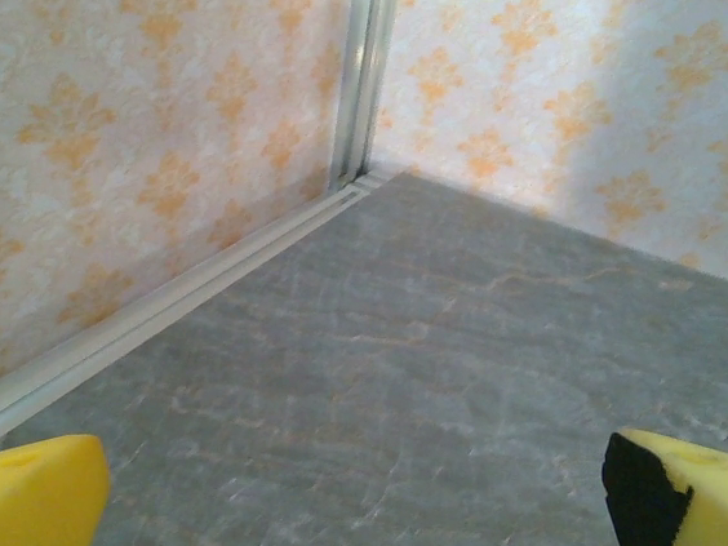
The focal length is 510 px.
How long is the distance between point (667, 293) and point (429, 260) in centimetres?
19.6

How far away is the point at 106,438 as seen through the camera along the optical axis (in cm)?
22.6

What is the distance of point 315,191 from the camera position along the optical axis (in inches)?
22.75

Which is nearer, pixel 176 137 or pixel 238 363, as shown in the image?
pixel 238 363

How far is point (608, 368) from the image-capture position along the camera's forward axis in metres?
0.323

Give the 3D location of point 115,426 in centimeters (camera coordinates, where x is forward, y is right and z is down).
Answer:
(23.2, -11.6, 7.2)

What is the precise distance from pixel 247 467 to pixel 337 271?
17.3 cm

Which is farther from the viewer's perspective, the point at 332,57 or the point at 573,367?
the point at 332,57

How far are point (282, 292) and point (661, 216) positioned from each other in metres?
0.369

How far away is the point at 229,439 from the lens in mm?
235

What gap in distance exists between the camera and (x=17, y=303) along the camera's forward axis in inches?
11.71

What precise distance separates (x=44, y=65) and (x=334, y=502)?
26.6 centimetres

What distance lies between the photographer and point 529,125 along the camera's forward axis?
19.84 inches

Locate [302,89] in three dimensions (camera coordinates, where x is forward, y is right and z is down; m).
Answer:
(0.483, -0.059, -0.176)

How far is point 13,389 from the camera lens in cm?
25.5

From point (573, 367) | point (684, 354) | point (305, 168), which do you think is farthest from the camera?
point (305, 168)

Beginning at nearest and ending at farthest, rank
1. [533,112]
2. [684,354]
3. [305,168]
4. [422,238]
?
[684,354]
[422,238]
[533,112]
[305,168]

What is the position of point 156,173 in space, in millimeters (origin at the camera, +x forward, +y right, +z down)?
(359, -149, -72)

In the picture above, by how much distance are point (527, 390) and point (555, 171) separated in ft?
0.950

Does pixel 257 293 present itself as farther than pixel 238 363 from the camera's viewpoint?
Yes

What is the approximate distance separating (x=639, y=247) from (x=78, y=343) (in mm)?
489

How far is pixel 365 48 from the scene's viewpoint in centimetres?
52.1

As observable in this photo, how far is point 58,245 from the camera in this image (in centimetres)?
30.9
